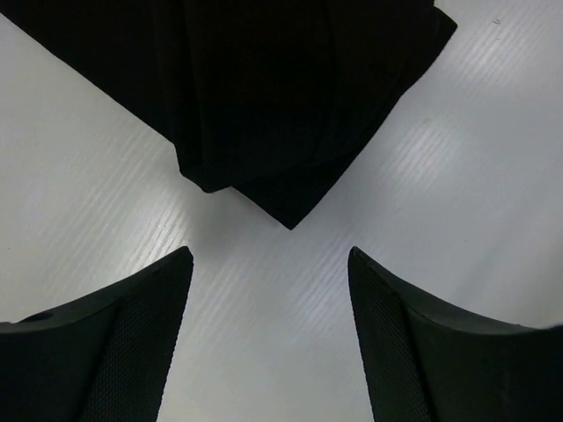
[INFO] the surface at x=388, y=361 distance from viewpoint: 9.2 cm
[INFO] the surface at x=132, y=232 distance from viewpoint: 21.1 cm
[INFO] the surface at x=343, y=389 distance from viewpoint: 24.9 cm
[INFO] the surface at x=501, y=174 distance from viewpoint: 23.7 cm
[INFO] the surface at x=301, y=251 distance from viewpoint: 22.7 cm
[INFO] the surface at x=450, y=272 distance from viewpoint: 24.4 cm
[INFO] the surface at x=484, y=75 observed depth: 22.4 cm
[INFO] the surface at x=343, y=389 / the surface at x=301, y=251 distance: 11.0 cm
